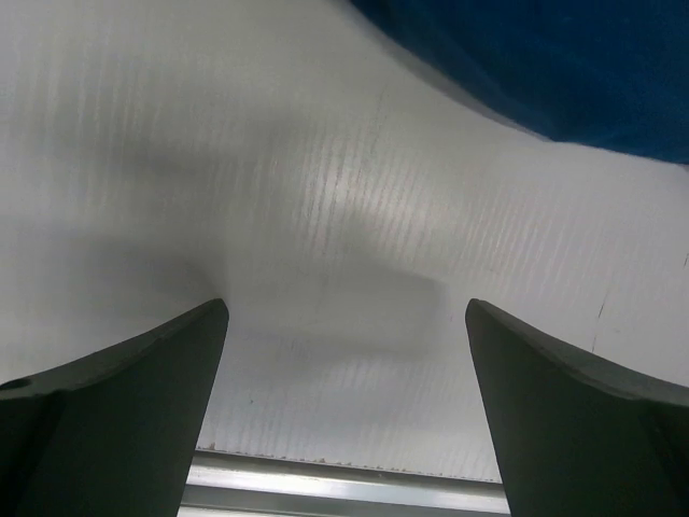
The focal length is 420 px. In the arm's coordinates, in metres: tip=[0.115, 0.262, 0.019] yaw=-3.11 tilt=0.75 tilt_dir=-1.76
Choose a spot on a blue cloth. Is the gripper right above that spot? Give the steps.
Blue cloth: at (592, 72)
Going straight down, the gripper lands at: (336, 305)
Offset right in the picture ≈ 0.102 m
Offset up in the picture ≈ 0.089 m
Picture right, in the arm's axes = (cos(yaw), sin(yaw)) = (cos(-3.11), sin(-3.11)) = (-1.000, -0.032)
Picture up, in the arm's axes = (-sin(yaw), cos(yaw)) = (0.032, -1.000)
Move = offset right × picture right + offset up × picture up = 0.102 × (-1.000, -0.032) + 0.089 × (0.032, -1.000) = (-0.099, -0.092) m
Target = tip + move = (0.115, 0.262) + (-0.099, -0.092) = (0.016, 0.170) m
Length of the move = √((-0.099)² + (-0.092)²) = 0.135 m
Lined up (within 0.02 m)? 0.135 ≥ 0.02, so no
